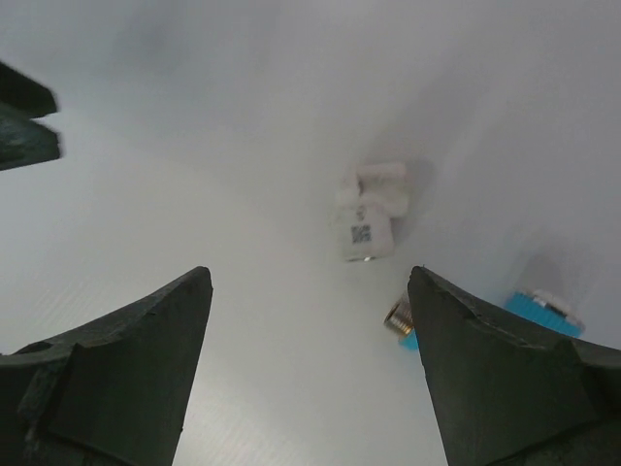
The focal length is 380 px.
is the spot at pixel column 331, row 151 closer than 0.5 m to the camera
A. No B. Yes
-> B.
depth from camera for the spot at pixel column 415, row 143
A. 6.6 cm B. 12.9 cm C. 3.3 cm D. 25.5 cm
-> D.
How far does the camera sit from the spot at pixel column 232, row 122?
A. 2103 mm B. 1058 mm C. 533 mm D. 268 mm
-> D.
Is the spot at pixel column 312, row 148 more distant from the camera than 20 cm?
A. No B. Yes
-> B.
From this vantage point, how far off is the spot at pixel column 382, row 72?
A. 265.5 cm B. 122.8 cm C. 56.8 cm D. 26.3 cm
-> D.
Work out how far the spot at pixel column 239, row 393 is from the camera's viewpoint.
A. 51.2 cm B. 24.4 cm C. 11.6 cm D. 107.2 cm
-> B.
